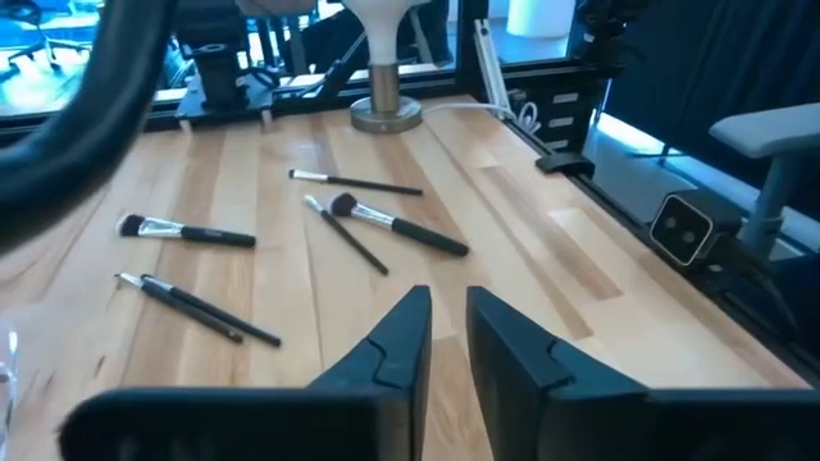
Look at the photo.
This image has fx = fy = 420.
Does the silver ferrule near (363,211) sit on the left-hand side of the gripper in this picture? Yes.
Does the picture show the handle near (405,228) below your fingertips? No.
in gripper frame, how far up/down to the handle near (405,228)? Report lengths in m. Down: 0.062 m.
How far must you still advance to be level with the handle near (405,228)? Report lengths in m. 0.242 m.
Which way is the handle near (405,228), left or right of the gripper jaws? Left.
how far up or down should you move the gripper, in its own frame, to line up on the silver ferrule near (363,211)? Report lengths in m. Down: 0.055 m.
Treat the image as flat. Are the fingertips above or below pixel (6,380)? Above.
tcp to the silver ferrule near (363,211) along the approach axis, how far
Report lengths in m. 0.270 m.
